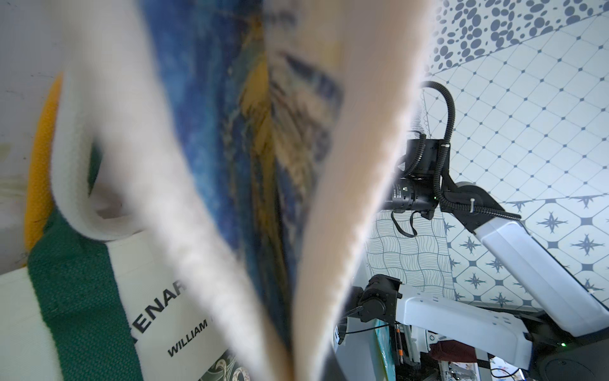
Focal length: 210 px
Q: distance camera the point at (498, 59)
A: 50 cm.
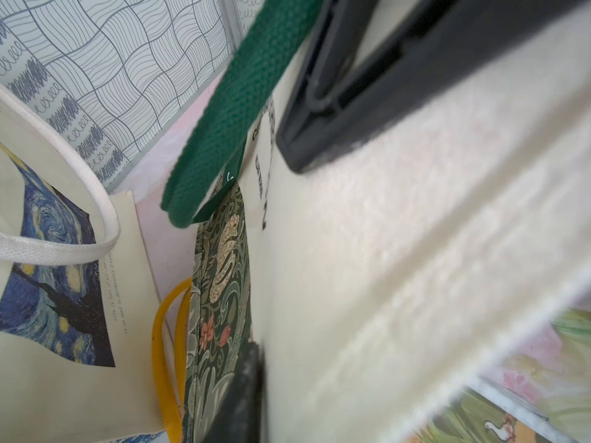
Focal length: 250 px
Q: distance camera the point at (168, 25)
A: 46 cm.
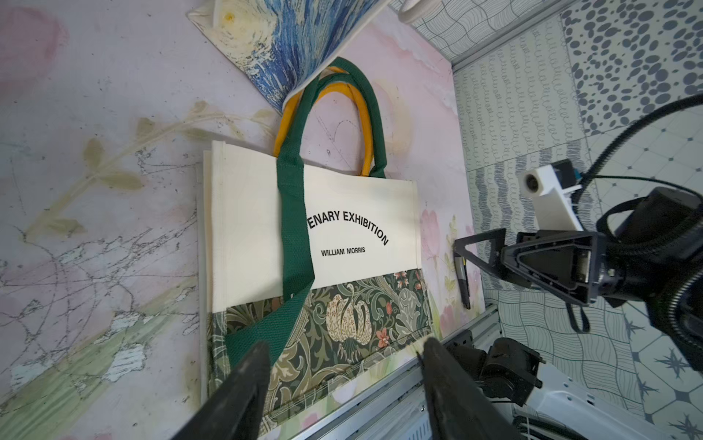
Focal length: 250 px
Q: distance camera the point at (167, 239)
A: 23 cm.
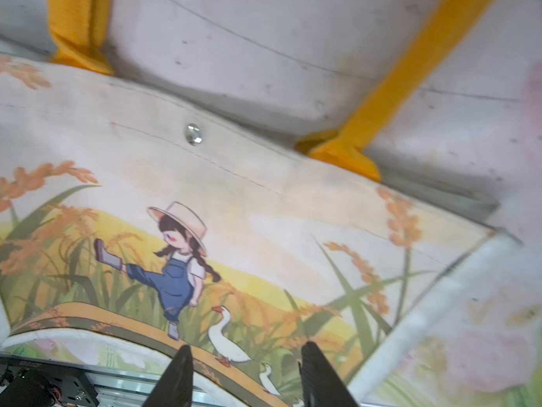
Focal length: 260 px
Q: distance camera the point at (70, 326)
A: 24 cm.
